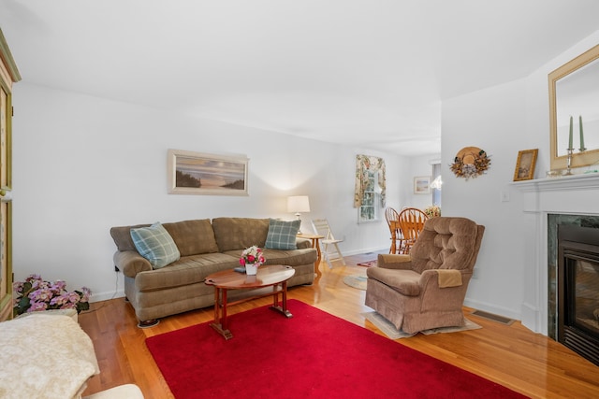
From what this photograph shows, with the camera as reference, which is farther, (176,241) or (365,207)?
(365,207)

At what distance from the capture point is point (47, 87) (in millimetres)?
3098

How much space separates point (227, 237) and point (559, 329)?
3.40m

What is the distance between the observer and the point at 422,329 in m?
2.51

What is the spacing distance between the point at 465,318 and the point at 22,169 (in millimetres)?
4491

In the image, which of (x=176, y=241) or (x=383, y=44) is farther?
(x=176, y=241)

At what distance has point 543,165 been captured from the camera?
2689 millimetres

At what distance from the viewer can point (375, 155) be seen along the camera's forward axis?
6738mm

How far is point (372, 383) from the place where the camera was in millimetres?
1879

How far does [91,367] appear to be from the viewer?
0.66 m

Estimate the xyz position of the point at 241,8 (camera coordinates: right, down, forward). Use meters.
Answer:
(-0.36, -1.16, 1.87)

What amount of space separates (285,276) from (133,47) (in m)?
2.24

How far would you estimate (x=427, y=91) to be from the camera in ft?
10.5

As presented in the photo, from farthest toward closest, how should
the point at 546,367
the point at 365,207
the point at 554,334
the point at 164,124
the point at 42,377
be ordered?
1. the point at 365,207
2. the point at 164,124
3. the point at 554,334
4. the point at 546,367
5. the point at 42,377

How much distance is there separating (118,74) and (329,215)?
4.04 meters

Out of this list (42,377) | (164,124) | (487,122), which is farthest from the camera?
(164,124)

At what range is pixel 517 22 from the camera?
6.57 feet

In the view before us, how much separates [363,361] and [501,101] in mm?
2749

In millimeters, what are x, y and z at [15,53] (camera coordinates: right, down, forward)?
(-2216, -1139, 2402)

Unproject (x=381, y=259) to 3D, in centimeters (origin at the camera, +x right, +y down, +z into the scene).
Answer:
(84, 61, 314)

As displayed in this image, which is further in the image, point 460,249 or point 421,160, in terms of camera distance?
point 421,160

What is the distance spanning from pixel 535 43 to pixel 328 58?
1523 mm

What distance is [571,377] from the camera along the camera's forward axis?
195 cm
